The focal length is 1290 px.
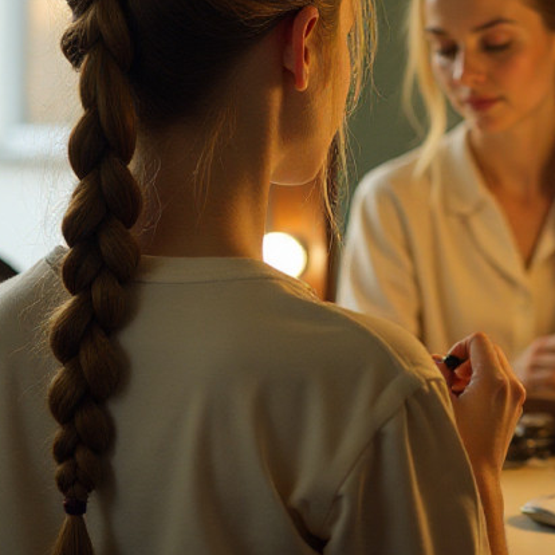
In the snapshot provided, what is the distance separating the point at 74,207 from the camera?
0.89m

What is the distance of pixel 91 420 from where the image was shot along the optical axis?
33.1 inches

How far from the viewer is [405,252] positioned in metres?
1.88

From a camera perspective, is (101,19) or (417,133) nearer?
(101,19)

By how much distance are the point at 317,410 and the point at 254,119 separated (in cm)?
22

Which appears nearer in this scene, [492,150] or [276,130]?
[276,130]

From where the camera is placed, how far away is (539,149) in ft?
5.91

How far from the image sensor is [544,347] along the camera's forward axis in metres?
1.76

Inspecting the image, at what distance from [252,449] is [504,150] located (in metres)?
1.12

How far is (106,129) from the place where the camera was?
87 cm

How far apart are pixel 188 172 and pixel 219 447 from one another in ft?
0.64

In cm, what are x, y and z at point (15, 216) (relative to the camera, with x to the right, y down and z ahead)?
(-44, -10, 223)

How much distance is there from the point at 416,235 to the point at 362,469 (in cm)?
111

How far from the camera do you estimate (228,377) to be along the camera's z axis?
31.2 inches

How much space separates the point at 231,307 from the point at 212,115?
14 cm

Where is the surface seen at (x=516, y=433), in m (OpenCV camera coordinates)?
(0.31, 0.20, 1.69)

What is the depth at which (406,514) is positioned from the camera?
79cm

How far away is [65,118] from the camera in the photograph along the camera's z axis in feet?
3.37

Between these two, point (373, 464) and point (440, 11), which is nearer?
point (373, 464)

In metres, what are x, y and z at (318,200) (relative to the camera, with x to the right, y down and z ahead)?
(0.06, -0.12, 2.00)

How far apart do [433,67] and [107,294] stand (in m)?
1.10
